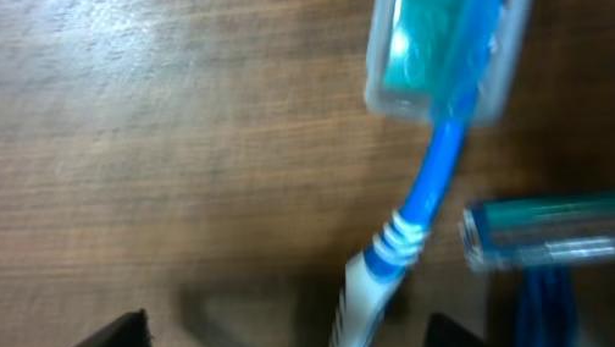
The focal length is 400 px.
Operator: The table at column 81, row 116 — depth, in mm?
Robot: 97 mm.
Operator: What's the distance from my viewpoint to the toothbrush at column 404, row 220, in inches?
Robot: 3.6 in.
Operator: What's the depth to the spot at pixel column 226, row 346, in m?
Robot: 0.117 m.
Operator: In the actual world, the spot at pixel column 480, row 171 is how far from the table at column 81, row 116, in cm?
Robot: 9.8 cm.
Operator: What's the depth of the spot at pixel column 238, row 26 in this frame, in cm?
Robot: 8.8 cm.
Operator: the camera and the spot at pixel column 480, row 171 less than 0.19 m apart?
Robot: Yes.
